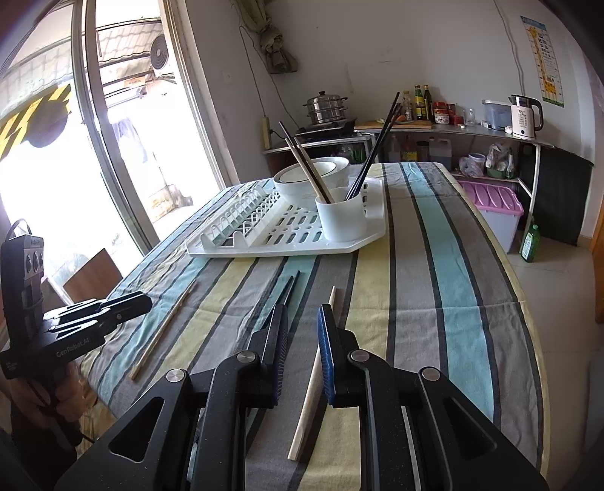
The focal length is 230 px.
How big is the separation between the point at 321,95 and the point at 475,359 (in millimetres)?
1561

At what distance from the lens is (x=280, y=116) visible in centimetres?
153.1

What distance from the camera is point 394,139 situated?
4.347 feet

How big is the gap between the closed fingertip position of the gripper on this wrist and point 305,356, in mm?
102

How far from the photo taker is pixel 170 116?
87.08 inches

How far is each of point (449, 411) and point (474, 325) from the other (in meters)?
0.18

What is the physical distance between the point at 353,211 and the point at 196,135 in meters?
1.36

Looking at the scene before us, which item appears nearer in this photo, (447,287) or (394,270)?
(447,287)

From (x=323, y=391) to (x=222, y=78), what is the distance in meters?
1.57

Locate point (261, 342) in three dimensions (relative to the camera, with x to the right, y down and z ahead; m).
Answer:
(-0.016, 0.037, 0.091)

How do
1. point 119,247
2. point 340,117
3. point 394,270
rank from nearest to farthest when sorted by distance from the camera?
point 394,270 → point 119,247 → point 340,117

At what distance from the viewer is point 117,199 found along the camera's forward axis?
847 mm

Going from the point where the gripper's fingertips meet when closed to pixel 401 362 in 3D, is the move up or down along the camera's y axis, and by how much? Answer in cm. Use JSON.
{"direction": "down", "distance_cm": 6.0}

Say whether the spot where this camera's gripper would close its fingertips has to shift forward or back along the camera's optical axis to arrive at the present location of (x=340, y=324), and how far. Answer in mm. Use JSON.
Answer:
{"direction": "forward", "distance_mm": 102}

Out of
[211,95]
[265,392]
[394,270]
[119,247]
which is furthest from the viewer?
[211,95]

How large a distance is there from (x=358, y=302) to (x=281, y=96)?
1904mm

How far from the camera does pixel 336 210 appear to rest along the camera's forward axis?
11.98 inches

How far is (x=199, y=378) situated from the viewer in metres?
0.07

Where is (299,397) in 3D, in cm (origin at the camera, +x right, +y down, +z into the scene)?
(-0.1, 12.6, 17.5)

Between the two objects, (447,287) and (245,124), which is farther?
(245,124)

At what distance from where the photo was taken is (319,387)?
179 mm

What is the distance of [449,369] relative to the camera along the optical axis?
15.4 centimetres

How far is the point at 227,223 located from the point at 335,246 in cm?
27.4

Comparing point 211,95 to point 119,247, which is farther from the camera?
point 211,95

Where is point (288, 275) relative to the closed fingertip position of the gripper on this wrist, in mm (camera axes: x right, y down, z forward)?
(-17, -7, 186)

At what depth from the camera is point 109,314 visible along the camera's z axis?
5.70 inches

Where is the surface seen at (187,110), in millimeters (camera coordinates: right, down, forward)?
(-700, -893, 1121)
